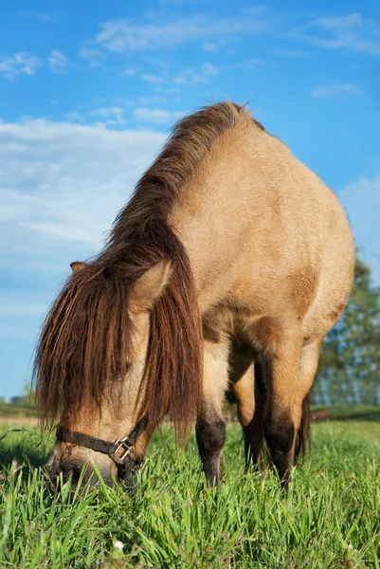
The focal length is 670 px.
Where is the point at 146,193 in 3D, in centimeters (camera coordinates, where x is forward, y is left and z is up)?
(452, 29, 61)

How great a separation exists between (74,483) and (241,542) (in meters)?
1.16

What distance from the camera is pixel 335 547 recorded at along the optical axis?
2906mm

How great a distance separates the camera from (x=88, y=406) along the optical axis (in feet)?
11.9

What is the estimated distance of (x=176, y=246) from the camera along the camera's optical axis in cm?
400

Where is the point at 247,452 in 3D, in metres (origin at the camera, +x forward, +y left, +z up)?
(6.34, -0.55, -1.59)

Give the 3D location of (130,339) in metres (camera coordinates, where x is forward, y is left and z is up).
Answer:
(3.63, 0.32, -0.29)

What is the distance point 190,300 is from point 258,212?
4.15 ft

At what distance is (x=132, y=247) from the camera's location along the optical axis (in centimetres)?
396

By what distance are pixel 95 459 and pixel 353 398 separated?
107 feet

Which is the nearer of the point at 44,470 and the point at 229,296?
the point at 44,470

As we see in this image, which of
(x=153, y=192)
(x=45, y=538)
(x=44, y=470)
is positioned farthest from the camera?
(x=153, y=192)

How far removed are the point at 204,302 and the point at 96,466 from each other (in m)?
1.43

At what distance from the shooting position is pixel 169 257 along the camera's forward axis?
12.9 ft

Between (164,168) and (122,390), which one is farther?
(164,168)

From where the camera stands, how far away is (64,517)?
9.59ft

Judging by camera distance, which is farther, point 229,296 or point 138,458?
point 229,296

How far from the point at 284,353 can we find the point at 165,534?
250cm

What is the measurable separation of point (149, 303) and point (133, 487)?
1.05 meters

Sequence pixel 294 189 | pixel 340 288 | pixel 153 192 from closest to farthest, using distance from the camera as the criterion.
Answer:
pixel 153 192 → pixel 294 189 → pixel 340 288

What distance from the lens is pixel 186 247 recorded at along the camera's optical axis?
14.3 feet

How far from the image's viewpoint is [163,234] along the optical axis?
4.04m

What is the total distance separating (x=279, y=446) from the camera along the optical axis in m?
5.24
